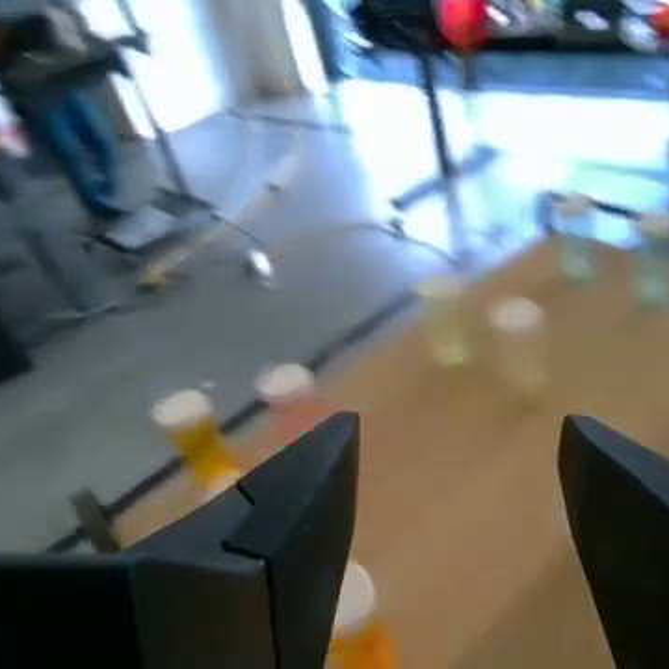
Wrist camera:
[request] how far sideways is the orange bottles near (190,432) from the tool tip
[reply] I need to move sideways to line up with the orange bottles near (190,432), and the move is 5.0 in to the left.
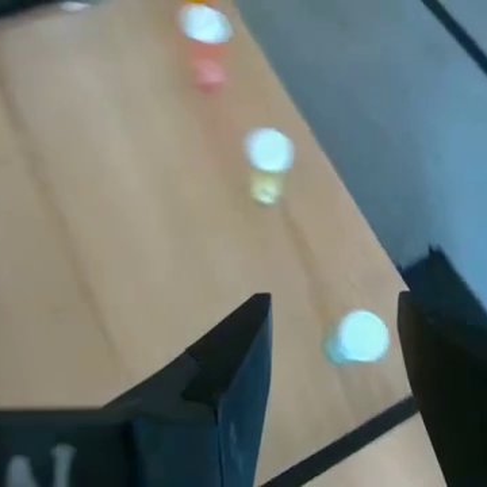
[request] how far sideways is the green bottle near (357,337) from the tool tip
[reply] I need to move sideways to line up with the green bottle near (357,337), and the move is 1.0 in to the right.
